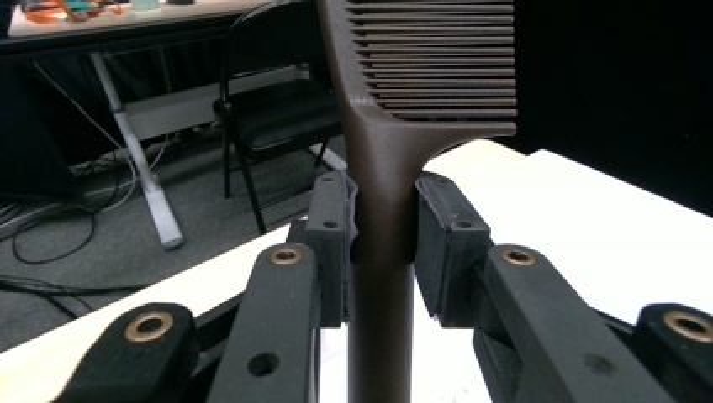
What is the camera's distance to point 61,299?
114.1cm

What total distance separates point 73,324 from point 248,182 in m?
0.818

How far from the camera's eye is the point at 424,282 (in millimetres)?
95

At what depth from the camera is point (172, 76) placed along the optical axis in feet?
5.197

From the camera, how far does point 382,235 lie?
0.100 meters

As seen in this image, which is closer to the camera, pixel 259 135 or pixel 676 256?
pixel 676 256

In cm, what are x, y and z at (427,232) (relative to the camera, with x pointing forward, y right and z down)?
(9.1, 1.8, 0.8)

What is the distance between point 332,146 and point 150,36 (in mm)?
1126

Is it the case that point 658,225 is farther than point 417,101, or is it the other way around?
point 658,225

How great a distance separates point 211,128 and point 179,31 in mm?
1201

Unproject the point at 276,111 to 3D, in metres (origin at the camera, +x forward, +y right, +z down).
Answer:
(1.159, -0.255, -0.287)

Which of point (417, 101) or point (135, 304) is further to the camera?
point (135, 304)

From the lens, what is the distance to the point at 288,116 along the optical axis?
1131mm

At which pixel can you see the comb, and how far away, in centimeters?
[382,168], 9.9 centimeters

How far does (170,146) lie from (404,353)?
6.539 ft

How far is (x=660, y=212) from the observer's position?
0.404 m

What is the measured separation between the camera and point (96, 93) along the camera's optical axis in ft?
4.712

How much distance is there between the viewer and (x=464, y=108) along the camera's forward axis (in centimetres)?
10.3
